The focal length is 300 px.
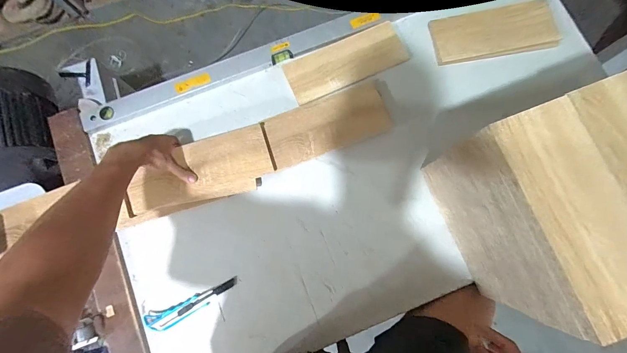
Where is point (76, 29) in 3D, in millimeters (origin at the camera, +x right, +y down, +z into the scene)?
(-1406, -870, 1773)

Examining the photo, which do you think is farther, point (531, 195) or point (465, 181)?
point (465, 181)

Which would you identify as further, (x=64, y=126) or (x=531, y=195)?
(x=64, y=126)

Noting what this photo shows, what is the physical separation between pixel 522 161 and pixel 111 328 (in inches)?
32.07

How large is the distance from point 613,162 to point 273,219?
0.57m

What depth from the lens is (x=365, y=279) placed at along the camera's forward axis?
64.8cm

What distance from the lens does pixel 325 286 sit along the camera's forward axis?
65.0cm

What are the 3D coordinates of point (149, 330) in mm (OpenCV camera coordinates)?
(-349, 328, 636)

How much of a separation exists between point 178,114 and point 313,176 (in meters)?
0.37

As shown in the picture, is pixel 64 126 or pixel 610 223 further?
pixel 64 126

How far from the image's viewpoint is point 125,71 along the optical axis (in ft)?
5.66

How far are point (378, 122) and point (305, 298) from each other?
422 mm

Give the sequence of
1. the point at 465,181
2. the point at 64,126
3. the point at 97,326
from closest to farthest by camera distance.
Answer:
the point at 465,181 → the point at 97,326 → the point at 64,126

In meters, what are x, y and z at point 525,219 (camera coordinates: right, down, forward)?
(0.286, 0.058, 0.404)

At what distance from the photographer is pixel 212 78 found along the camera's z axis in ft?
2.41

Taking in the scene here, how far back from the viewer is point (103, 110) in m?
0.72

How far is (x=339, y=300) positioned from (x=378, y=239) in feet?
0.51

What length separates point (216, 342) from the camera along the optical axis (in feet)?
2.11

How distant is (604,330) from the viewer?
36.1cm

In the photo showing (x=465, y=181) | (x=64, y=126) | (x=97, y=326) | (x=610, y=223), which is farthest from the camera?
(x=64, y=126)

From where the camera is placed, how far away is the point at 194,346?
2.108 ft

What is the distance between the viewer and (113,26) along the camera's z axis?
180.0cm

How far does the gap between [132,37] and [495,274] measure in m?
2.05
